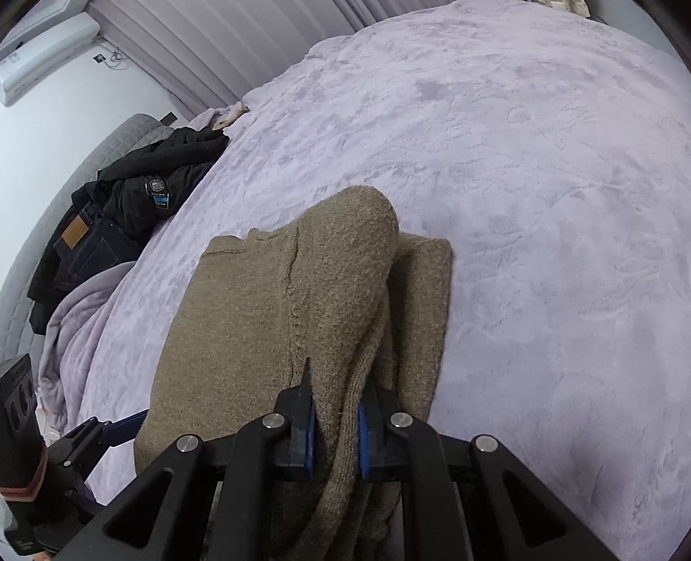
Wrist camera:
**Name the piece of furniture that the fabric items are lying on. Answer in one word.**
Bed

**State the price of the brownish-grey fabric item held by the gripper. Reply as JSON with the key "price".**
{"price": "can't tell from the photo"}

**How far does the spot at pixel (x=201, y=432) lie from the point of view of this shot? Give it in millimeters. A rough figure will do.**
127

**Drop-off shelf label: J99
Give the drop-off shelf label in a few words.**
Shelf J99

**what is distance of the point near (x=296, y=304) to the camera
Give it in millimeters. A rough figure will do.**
152

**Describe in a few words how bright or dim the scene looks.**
Fairly bright, soft indoor light

